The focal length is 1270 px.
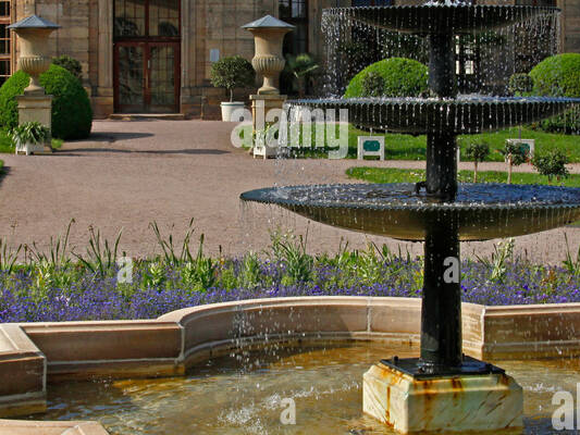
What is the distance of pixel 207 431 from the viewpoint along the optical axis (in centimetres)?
732

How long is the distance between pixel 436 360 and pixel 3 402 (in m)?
2.65

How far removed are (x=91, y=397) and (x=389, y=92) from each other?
19998mm

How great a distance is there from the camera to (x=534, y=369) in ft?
29.1

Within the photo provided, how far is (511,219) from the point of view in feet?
23.1

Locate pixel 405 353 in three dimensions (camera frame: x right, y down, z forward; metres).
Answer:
(0.86, 1.02, 9.49)

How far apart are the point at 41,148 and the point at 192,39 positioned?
11.1m

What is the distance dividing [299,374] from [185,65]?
92.6ft

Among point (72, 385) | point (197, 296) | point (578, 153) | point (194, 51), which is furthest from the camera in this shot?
point (194, 51)

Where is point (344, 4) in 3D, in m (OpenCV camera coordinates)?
(1.68, -6.58, 39.04)

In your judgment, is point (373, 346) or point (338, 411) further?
point (373, 346)

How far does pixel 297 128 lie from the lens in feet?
88.0

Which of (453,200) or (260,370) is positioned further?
(260,370)

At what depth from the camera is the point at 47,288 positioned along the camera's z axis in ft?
33.1

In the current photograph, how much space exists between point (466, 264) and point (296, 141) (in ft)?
48.4

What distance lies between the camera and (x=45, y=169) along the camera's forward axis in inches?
899

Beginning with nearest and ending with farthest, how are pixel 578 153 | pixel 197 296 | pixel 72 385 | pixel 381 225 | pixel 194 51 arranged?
pixel 381 225
pixel 72 385
pixel 197 296
pixel 578 153
pixel 194 51

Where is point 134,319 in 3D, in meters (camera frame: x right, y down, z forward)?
(-1.13, 0.74, 9.25)

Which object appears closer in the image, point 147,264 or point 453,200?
point 453,200

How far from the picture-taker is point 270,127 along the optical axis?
27.9 metres

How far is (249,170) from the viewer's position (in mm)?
23546

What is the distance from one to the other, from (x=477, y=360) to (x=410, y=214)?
119cm

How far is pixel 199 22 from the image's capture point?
36.0 meters
